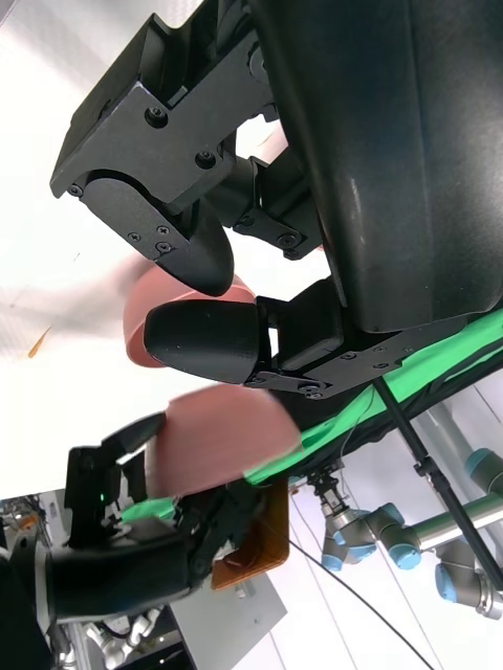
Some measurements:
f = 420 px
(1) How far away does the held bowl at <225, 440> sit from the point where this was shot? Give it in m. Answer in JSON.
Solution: {"estimate_m": 0.264}
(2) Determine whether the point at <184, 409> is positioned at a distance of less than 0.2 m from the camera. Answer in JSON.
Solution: {"estimate": false}
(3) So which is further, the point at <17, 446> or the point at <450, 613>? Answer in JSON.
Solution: {"estimate": "point at <450, 613>"}
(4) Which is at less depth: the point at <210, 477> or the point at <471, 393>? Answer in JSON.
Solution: {"estimate": "point at <210, 477>"}
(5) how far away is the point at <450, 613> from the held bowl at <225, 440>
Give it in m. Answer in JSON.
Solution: {"estimate_m": 1.663}
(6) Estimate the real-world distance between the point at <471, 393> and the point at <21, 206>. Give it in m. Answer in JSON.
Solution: {"estimate_m": 2.255}
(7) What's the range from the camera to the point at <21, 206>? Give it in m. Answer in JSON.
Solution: {"estimate_m": 0.239}
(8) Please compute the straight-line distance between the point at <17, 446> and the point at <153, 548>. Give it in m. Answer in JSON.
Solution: {"estimate_m": 0.356}
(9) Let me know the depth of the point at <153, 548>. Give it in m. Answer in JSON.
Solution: {"estimate_m": 0.240}
